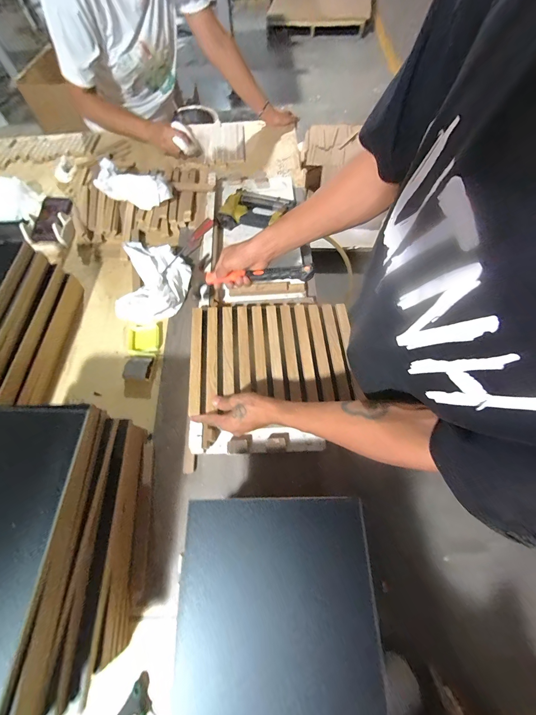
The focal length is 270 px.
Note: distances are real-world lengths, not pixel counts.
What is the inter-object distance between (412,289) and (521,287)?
0.291 feet

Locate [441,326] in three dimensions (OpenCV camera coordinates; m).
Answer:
(0.135, -0.024, 0.209)

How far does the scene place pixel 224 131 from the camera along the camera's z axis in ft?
3.096

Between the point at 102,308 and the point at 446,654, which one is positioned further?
the point at 446,654

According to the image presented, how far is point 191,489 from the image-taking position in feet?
1.593

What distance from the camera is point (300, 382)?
1.706ft

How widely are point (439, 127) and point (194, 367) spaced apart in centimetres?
46.3

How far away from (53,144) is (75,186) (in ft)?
0.959

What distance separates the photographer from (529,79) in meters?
0.149

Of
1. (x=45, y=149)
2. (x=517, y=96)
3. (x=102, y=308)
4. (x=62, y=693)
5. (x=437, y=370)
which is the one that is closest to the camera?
(x=517, y=96)

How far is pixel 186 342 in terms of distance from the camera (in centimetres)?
63.2

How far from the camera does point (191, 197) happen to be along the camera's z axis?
0.782 m

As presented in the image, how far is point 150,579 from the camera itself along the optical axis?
0.444 metres

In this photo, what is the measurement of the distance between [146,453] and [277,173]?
88.7 centimetres

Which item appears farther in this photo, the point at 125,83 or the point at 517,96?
the point at 125,83

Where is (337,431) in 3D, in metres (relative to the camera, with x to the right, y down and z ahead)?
(0.094, 0.100, 0.363)

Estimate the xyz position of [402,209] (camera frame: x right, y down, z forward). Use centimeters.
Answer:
(13.3, -14.6, 26.5)

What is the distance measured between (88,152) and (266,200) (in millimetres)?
714

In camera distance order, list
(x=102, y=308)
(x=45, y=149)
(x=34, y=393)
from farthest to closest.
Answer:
1. (x=45, y=149)
2. (x=102, y=308)
3. (x=34, y=393)

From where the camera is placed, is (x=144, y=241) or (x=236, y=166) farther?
(x=236, y=166)

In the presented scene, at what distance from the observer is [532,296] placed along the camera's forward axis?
0.496 feet

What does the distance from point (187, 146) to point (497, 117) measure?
93.5 cm

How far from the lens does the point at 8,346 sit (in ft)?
1.721
